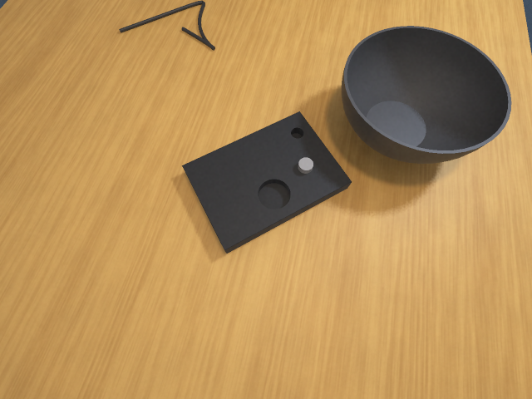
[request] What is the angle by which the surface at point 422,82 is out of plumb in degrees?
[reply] 44
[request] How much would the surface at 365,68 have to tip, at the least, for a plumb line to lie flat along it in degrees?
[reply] 30
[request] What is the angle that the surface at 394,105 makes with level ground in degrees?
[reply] 1
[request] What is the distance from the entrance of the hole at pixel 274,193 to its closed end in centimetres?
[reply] 1.0
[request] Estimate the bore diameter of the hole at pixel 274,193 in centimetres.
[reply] 3.5
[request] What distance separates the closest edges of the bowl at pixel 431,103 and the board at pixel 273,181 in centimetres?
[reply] 3.4
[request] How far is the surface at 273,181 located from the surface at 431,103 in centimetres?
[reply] 22.5
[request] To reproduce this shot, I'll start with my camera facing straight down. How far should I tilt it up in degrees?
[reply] 22
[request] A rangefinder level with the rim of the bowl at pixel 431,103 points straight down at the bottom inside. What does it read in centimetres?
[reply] 6.8
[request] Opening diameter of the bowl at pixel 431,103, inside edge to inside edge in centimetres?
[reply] 15.9
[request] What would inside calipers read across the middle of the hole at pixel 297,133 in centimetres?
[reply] 1.5
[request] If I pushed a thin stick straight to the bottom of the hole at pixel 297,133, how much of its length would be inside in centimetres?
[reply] 1.1
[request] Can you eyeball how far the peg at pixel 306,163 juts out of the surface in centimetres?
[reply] 0.7
